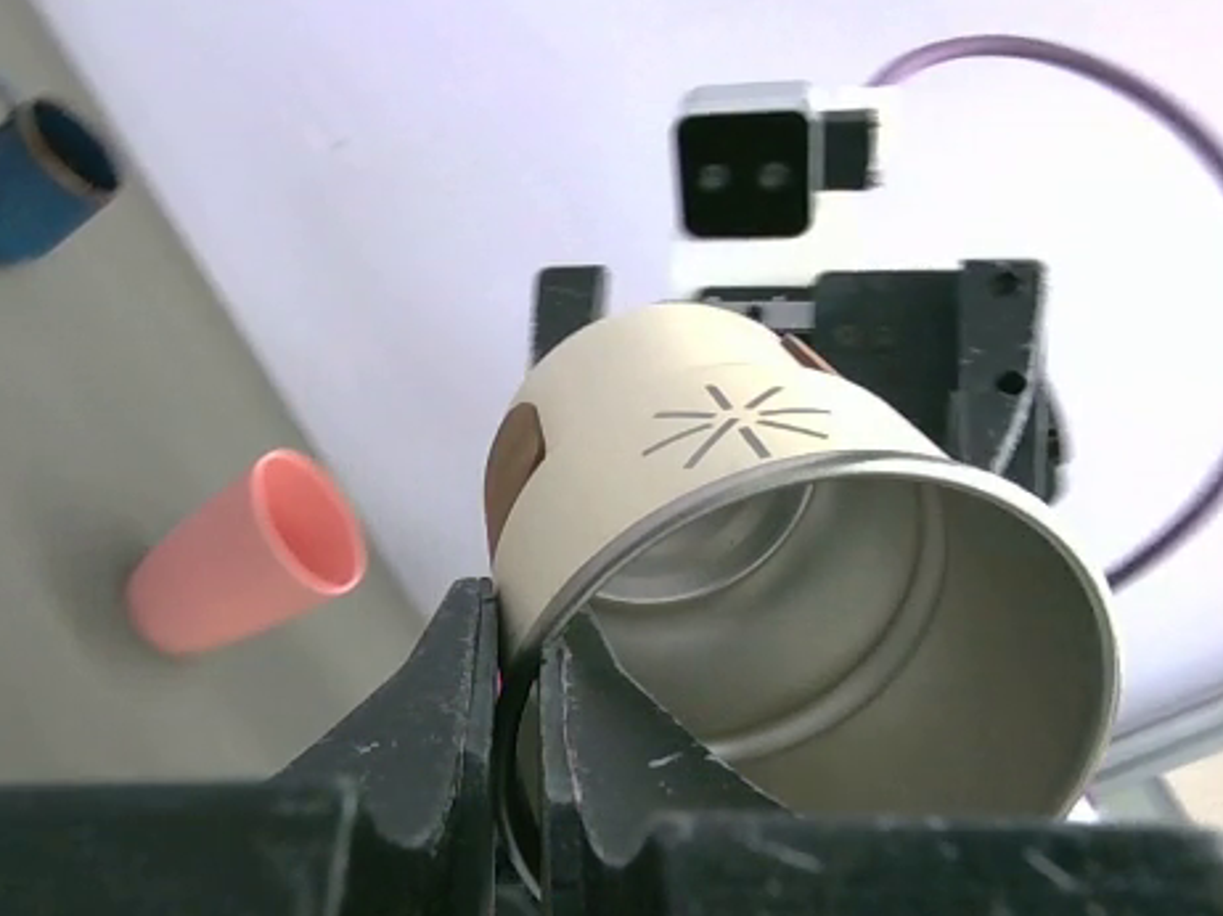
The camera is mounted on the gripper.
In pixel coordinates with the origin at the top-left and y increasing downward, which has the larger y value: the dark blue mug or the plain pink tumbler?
the plain pink tumbler
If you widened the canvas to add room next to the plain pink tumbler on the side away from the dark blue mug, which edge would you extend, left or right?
right
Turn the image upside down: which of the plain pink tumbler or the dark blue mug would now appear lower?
the dark blue mug
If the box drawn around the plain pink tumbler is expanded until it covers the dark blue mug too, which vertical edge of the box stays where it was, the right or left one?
right
